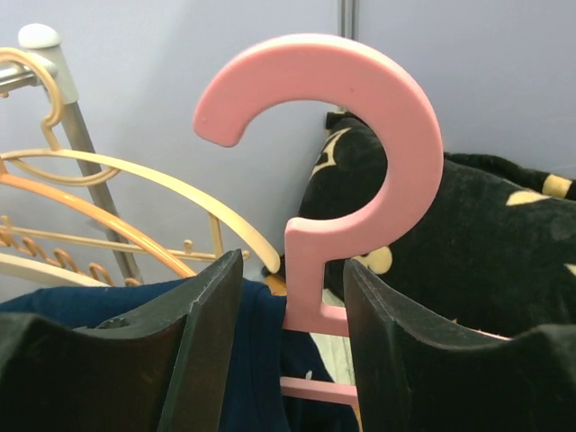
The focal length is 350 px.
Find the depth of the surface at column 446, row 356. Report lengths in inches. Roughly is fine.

around 2in

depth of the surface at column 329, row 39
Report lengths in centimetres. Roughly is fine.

around 9cm

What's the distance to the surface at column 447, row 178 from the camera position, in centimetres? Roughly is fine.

around 55cm

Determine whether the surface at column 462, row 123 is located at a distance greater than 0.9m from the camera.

no

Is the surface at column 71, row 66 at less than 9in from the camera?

no

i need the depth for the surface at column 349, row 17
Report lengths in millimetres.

around 708mm

